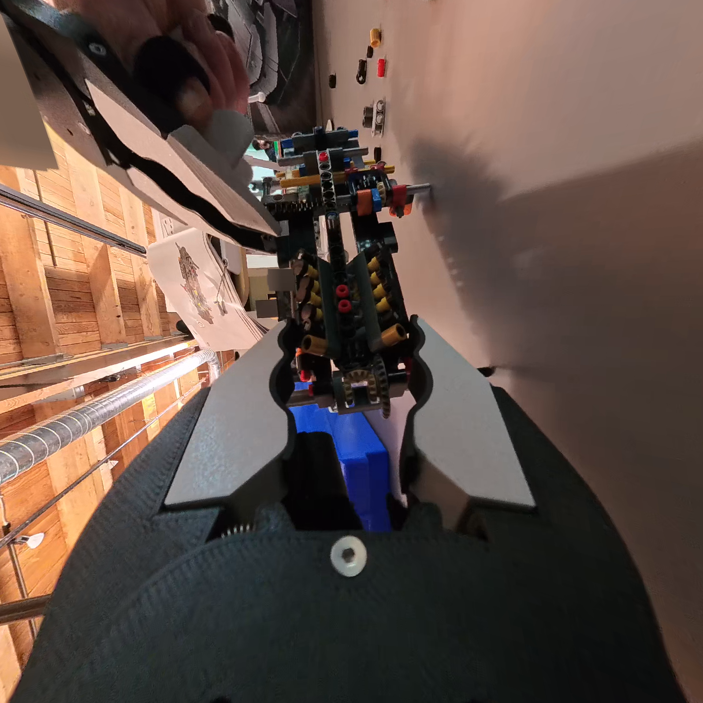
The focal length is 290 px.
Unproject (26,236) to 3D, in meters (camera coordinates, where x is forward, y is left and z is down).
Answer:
(2.791, 3.072, -1.086)

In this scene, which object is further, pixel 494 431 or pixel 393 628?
pixel 494 431

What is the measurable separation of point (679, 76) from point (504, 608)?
0.364 feet

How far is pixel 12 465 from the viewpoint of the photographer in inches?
73.02

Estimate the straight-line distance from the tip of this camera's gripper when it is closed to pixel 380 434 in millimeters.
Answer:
211

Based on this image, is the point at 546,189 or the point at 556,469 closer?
the point at 556,469

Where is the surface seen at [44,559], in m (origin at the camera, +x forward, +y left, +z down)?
(2.939, 3.059, 2.074)

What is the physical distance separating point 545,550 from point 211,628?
56 millimetres

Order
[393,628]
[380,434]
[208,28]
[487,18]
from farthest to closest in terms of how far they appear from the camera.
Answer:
[380,434], [208,28], [487,18], [393,628]

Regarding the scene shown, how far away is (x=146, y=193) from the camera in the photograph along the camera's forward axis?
0.193 m

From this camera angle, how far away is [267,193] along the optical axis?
17.7 centimetres

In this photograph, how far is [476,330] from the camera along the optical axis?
0.143m

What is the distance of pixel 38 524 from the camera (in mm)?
2885

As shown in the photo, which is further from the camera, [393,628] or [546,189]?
[546,189]

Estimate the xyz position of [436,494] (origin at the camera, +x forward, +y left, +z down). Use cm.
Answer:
(6.6, -1.9, 3.2)

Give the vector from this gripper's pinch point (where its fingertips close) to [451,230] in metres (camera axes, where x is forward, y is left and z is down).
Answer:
(0.004, -0.053, -0.049)

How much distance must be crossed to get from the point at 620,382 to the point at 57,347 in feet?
13.835

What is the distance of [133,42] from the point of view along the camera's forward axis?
0.468 ft

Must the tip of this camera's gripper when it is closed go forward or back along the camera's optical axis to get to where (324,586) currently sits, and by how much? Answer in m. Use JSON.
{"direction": "back", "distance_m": 0.106}

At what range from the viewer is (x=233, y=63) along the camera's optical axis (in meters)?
0.188

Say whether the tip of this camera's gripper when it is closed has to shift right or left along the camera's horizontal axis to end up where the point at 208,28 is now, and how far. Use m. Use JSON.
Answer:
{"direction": "left", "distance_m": 0.085}

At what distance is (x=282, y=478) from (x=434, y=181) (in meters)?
0.172

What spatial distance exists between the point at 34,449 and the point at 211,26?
2.927 metres

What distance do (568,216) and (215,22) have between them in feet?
0.818

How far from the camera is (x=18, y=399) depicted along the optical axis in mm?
1689

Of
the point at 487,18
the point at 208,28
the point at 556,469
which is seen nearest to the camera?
the point at 556,469

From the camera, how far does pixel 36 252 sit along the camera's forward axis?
2834 millimetres
